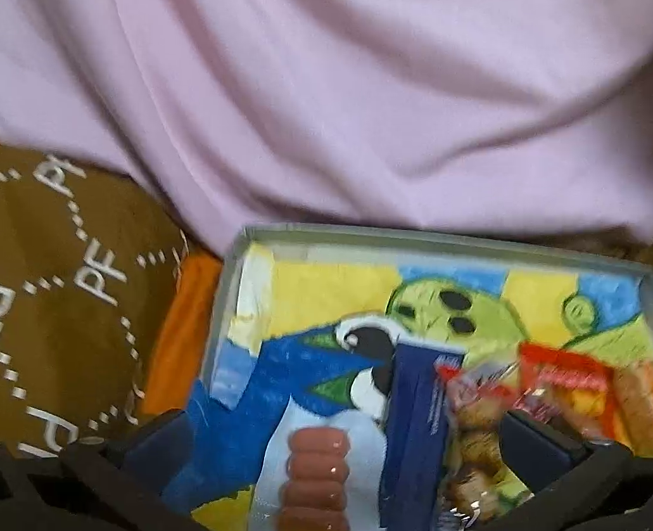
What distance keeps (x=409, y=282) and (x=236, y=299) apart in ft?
0.422

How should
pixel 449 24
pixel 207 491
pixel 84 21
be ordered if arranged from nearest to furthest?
pixel 207 491 < pixel 84 21 < pixel 449 24

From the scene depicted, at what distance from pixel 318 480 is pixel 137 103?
0.258m

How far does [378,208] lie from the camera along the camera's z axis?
34.5 centimetres

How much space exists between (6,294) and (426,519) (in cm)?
23.2

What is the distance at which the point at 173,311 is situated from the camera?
29.4cm

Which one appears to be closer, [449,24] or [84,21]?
[84,21]

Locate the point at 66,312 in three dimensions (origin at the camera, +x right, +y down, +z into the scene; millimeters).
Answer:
(-130, 21, 210)

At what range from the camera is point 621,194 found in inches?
14.85

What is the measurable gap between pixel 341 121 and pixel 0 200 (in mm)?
230

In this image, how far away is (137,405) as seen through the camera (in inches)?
9.46

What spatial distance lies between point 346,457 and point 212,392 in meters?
0.079

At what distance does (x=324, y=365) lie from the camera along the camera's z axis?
0.955 ft

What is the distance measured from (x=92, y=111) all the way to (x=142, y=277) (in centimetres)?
13.3

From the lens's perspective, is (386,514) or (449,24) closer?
(386,514)

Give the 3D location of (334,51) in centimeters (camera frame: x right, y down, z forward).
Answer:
(0.4, -15.7, 32.1)

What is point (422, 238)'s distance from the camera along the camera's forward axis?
13.67 inches

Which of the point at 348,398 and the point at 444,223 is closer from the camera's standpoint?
the point at 348,398

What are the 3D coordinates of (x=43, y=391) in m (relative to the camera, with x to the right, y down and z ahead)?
(-0.128, 0.054, 0.181)

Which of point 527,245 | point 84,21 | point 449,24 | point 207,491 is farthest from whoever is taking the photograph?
point 527,245

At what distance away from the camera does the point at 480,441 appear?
233 mm

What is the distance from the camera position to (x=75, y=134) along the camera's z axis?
0.291 meters

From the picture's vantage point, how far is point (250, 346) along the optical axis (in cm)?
28.4
